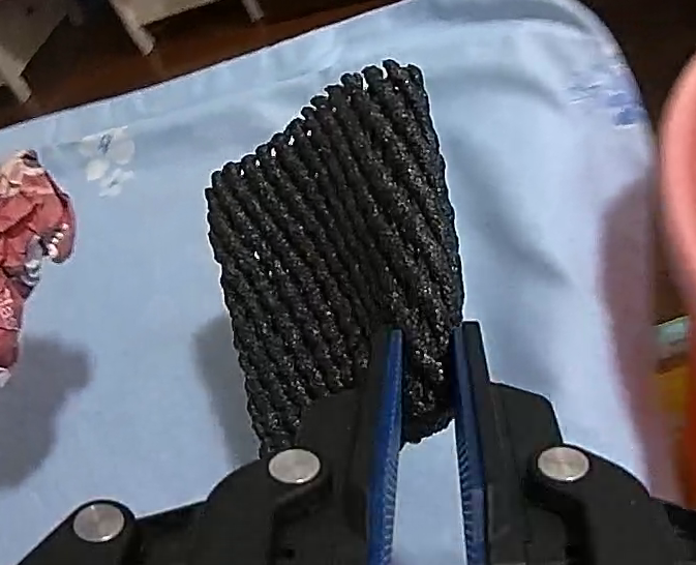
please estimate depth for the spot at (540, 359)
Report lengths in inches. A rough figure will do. 7
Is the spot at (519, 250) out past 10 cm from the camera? yes
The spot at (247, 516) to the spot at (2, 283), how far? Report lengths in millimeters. 146
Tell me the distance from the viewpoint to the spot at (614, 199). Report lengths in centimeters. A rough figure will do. 24
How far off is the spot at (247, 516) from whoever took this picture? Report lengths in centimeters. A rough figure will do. 7
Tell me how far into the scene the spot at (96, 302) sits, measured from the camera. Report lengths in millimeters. 297
